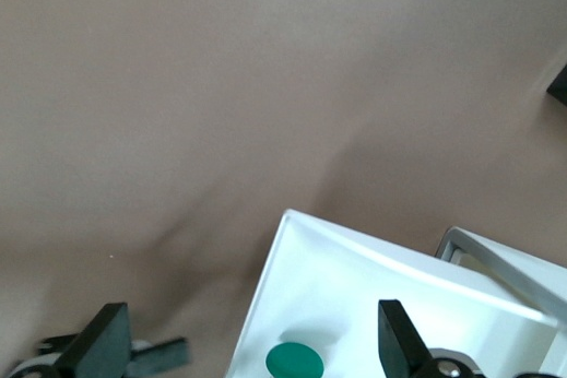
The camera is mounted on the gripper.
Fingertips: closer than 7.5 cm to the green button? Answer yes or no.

No

